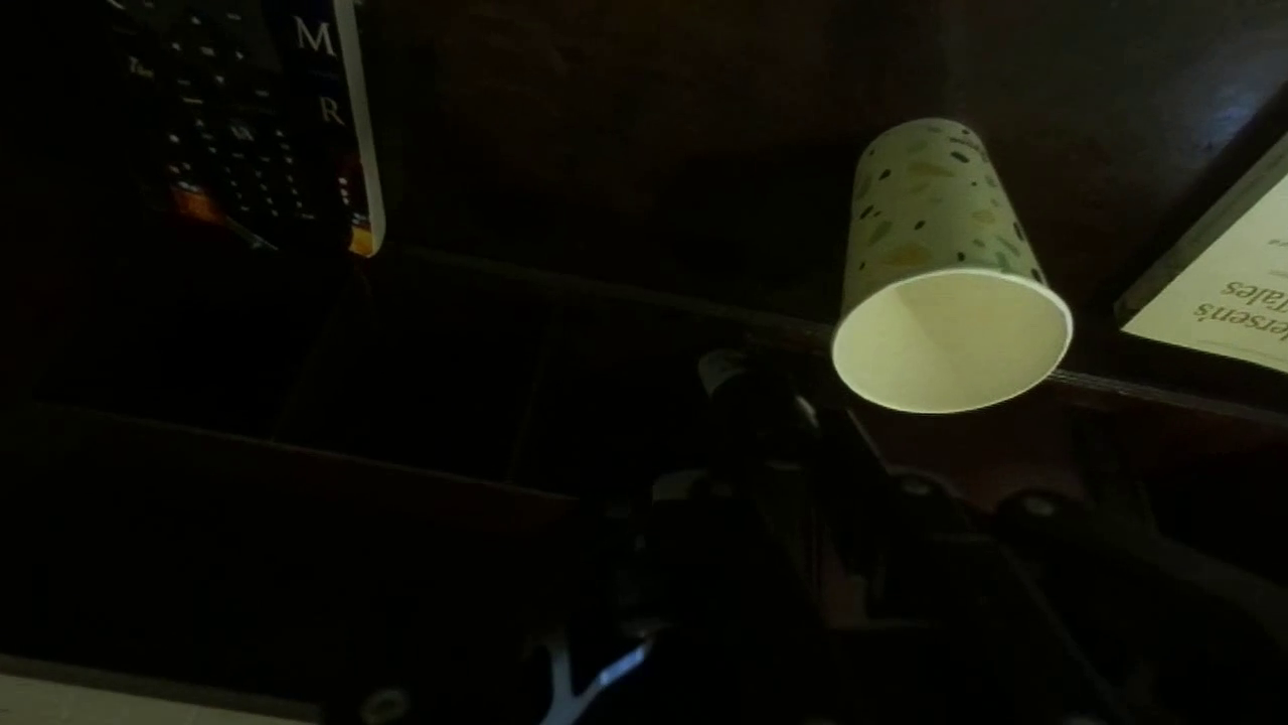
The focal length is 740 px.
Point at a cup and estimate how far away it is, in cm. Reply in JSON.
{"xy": [954, 330], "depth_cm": 32.2}
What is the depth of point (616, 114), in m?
0.348
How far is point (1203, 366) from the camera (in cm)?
43.1
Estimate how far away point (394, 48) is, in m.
0.336
